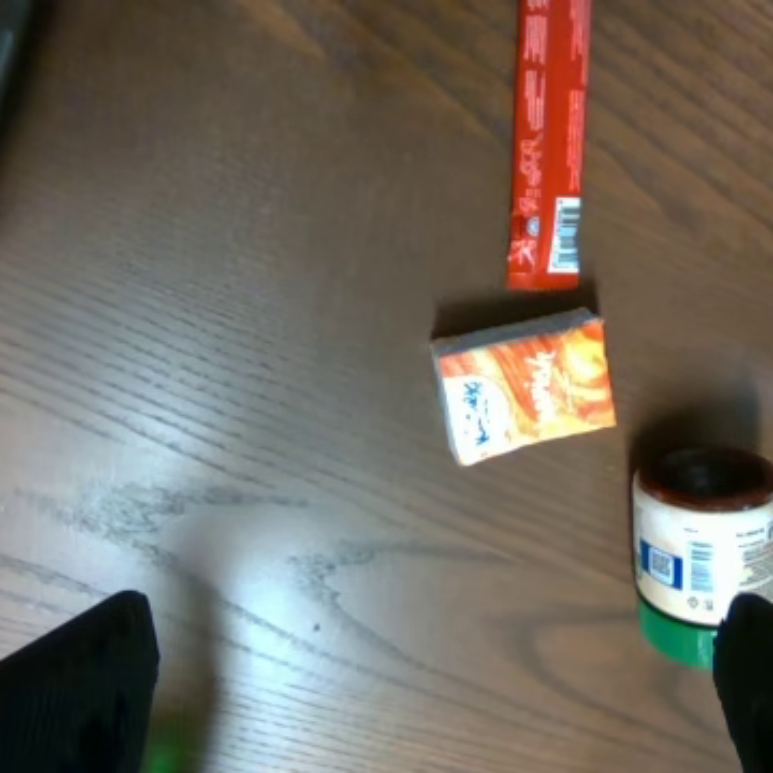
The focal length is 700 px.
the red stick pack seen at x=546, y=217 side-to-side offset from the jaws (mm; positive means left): -50
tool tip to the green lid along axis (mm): 166
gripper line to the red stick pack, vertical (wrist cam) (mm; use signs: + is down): -6
